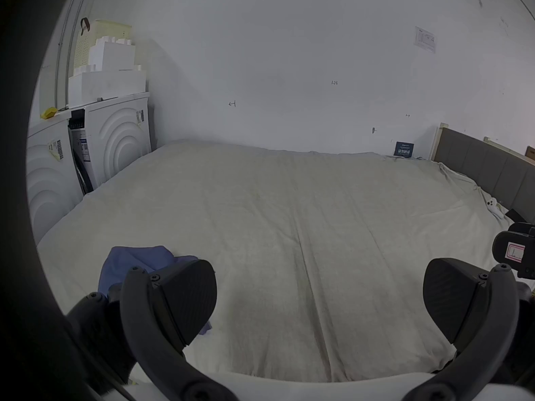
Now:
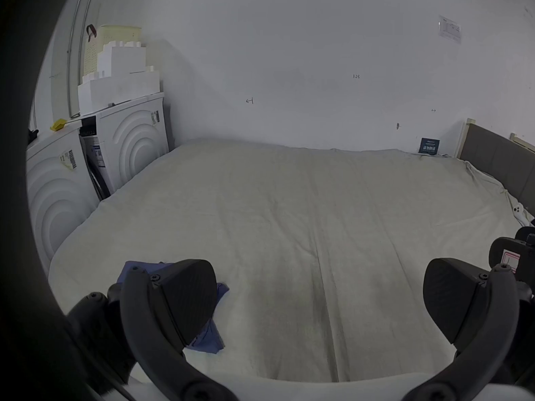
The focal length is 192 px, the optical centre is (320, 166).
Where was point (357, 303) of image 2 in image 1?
[340, 283]
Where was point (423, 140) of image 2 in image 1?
[398, 144]
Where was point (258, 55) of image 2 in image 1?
[243, 59]
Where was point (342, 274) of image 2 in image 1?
[324, 257]
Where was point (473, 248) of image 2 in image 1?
[448, 235]
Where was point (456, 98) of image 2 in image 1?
[429, 104]
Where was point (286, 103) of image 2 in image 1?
[267, 107]
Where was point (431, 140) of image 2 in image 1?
[405, 143]
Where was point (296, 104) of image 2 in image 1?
[277, 108]
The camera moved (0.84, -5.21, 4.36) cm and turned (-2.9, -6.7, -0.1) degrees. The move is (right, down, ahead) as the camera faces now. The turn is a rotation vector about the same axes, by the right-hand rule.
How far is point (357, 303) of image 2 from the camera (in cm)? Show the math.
Match in image 1: (340, 283)
Lens distortion: too large to triangulate
Estimated depth ~ 34.1 cm
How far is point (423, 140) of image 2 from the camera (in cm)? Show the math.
Match in image 1: (398, 144)
Lens distortion: too large to triangulate
Estimated depth ~ 130.0 cm
